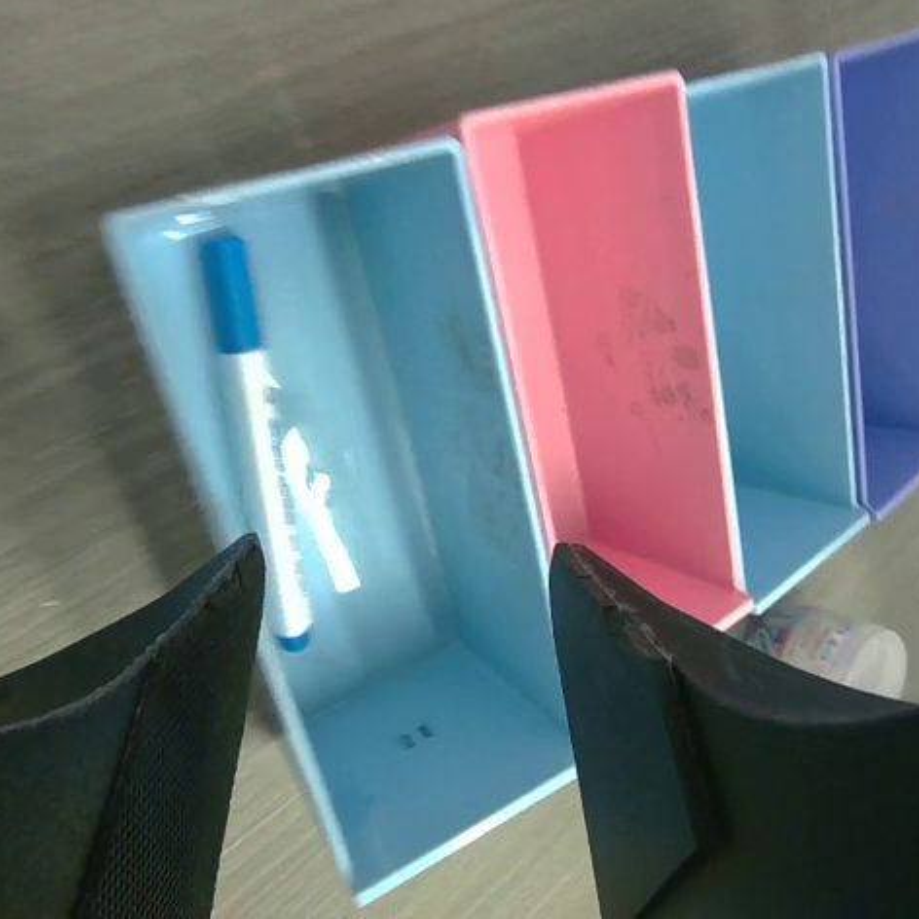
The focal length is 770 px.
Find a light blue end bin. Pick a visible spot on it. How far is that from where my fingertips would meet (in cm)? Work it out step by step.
Where the fingertips would meet: pixel (412, 549), depth ≈ 14.9 cm
Light blue end bin: pixel (421, 699), depth ≈ 24.0 cm
Forward = object depth - fingertip depth = 24.0 - 14.9 = 9.1 cm
Right of the fingertips ≈ 0.1 cm
Down from the fingertips ≈ 5.8 cm
Straight-line distance = √(forward² + right² + down²) = √(9.1² + 0.1² + 5.8²) = 10.8 cm
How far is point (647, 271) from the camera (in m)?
0.234
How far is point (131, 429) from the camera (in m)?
0.210
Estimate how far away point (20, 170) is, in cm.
18.6
